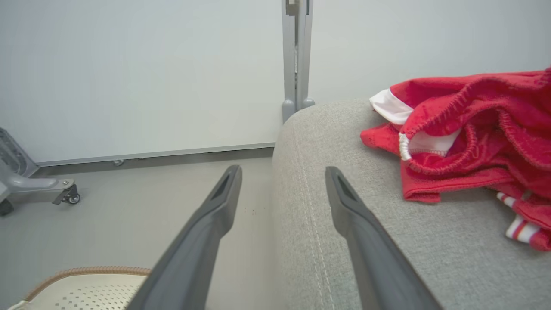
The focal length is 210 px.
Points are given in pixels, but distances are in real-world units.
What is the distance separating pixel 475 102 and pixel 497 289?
13.5 centimetres

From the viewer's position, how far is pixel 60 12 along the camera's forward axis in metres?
0.488

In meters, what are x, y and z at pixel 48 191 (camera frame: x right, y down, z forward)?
(-0.724, 0.120, 0.646)

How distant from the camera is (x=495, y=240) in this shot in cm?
15.3

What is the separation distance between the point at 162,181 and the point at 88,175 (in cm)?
32.7

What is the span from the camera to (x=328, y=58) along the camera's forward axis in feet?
1.999

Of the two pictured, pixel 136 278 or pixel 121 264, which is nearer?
pixel 136 278

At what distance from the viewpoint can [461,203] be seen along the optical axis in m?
0.180

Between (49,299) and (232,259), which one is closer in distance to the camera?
(49,299)

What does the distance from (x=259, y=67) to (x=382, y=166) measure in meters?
0.491

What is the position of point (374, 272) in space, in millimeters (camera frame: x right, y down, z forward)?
(28, 33, 59)

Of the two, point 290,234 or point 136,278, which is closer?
point 290,234

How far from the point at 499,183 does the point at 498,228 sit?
0.036m

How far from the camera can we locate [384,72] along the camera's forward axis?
2.108ft

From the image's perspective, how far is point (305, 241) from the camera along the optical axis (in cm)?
20.8

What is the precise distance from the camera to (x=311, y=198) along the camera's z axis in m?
0.237

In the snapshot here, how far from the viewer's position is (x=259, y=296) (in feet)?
1.477

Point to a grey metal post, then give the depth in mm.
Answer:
(296, 56), 606 mm
